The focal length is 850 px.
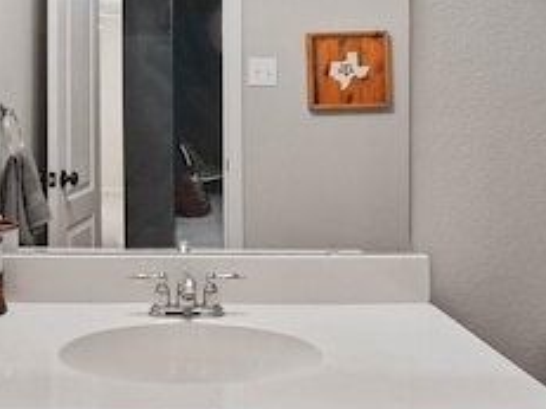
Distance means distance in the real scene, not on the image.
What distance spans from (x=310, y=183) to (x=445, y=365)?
21.0 inches

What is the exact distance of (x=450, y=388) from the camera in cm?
136

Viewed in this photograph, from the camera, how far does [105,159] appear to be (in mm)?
1810

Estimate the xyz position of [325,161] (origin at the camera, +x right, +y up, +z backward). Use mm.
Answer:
(107, 96, -1873)

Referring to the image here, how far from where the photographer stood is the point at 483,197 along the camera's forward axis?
6.32ft

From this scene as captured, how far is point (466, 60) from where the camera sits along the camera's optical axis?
1.89 metres

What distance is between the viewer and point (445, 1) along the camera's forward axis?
1.87 m

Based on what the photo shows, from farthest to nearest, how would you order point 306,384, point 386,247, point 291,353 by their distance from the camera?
point 386,247 > point 291,353 > point 306,384

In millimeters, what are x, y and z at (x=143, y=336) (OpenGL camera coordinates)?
(-255, -253, -1656)

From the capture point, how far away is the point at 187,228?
185 centimetres

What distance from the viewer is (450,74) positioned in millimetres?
1887

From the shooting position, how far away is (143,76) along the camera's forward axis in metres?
1.79

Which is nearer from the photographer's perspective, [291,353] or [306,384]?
[306,384]

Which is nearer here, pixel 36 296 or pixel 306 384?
pixel 306 384

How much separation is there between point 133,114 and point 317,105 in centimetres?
40

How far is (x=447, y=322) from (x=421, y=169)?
34 cm

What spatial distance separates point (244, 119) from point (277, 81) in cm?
11

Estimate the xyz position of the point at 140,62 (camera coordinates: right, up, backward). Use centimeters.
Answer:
(-29, 31, -178)

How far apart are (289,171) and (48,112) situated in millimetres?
540

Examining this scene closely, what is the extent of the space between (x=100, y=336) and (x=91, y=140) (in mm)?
438

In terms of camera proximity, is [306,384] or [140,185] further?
[140,185]

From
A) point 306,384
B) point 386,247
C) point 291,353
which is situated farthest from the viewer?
point 386,247

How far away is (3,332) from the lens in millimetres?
1569
